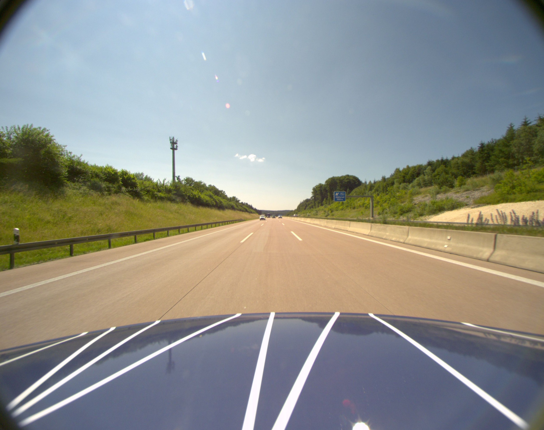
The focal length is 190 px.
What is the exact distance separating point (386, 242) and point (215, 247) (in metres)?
9.17

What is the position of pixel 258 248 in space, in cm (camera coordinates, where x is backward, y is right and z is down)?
(-947, -73, 157)

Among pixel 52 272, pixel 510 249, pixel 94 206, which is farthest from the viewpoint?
pixel 94 206

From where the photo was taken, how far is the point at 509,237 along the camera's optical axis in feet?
18.2

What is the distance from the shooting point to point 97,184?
70.6 ft

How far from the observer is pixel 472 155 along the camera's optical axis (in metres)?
66.8

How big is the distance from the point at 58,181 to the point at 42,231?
33.2ft

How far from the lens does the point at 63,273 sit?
610 centimetres

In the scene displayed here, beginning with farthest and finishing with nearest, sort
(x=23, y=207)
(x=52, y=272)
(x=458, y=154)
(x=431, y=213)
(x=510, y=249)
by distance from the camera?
1. (x=458, y=154)
2. (x=431, y=213)
3. (x=23, y=207)
4. (x=52, y=272)
5. (x=510, y=249)

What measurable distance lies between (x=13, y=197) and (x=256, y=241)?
1647cm

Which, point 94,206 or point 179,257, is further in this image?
point 94,206

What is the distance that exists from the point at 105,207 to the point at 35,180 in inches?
300

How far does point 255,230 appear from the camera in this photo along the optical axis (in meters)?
21.6

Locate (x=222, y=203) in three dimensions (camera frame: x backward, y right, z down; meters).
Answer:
(-74.45, -19.49, -5.45)

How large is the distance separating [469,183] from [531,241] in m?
56.7

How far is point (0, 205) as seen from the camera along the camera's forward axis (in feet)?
38.5

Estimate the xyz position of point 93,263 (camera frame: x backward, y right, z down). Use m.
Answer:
(-7.36, -6.90, 1.80)

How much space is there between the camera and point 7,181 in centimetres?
1375

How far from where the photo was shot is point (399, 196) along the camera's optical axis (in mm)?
64106

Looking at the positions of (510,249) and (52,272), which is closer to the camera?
(510,249)

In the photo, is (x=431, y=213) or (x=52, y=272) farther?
(x=431, y=213)

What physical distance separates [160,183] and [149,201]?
1644 centimetres

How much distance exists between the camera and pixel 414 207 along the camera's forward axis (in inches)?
1871
